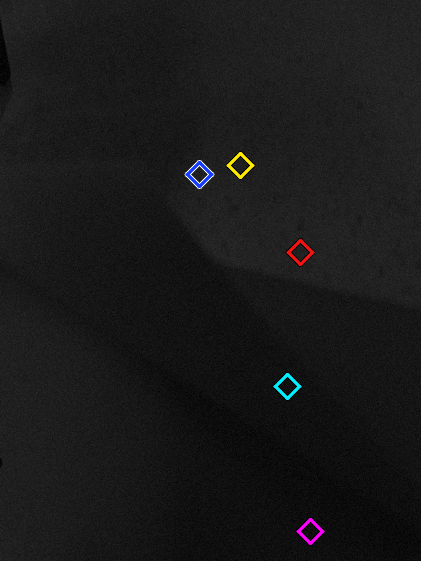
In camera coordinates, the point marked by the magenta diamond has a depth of 10.7cm.
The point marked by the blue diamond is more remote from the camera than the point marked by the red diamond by 4.2cm.
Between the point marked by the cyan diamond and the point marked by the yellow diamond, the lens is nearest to the point marked by the cyan diamond.
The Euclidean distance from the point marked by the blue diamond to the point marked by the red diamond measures 6.4cm.
